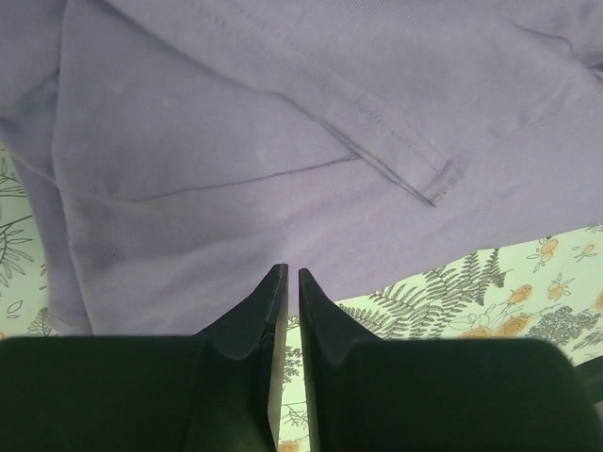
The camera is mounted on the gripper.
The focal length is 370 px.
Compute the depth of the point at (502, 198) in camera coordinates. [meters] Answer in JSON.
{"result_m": 0.212}
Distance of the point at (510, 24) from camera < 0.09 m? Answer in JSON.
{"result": false}
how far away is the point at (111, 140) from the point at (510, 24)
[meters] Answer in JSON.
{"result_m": 0.172}
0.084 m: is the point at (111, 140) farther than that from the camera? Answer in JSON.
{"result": true}
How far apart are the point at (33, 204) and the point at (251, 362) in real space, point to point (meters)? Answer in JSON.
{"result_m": 0.128}
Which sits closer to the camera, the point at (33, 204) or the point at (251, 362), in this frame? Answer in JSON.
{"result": "point at (251, 362)"}
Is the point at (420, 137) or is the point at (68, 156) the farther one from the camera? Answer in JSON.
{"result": "point at (420, 137)"}
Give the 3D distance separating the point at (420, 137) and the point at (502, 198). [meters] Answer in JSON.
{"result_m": 0.074}
